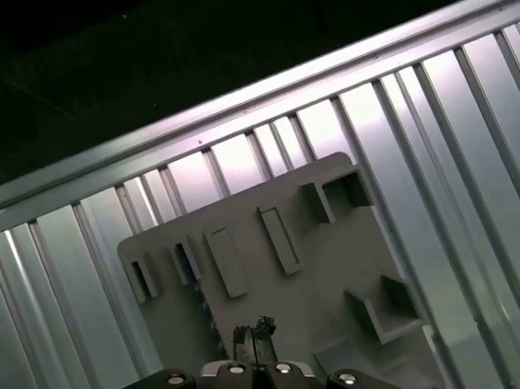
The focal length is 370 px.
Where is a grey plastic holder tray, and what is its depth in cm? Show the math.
Position in the image: (291, 251)
Edges: (163, 361), (396, 268)
Size in pixels = √((396 - 163)² + (361 - 268)²) = 251 px
Physical size ≈ 20.5 cm
Distance = focal length × physical size / size in pixels = 370 × 20.5 / 251 = 30.2 cm
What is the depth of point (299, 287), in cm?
29.7
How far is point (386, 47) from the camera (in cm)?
31.3
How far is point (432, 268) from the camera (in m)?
0.305
